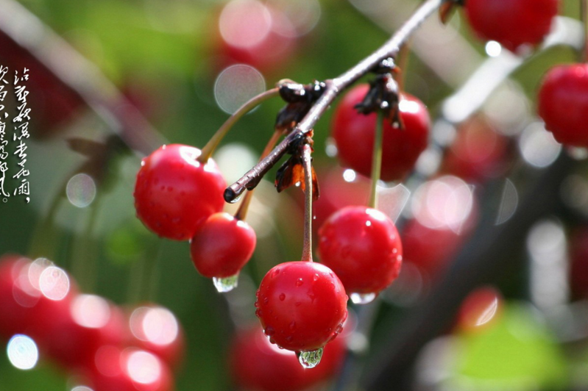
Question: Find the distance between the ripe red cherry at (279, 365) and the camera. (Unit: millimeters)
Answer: 214 millimeters or so.

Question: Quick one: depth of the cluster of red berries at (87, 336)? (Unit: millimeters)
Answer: Approximately 203 millimeters.

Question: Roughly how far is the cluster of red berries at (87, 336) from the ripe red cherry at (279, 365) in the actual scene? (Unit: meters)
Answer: It's about 0.032 meters.

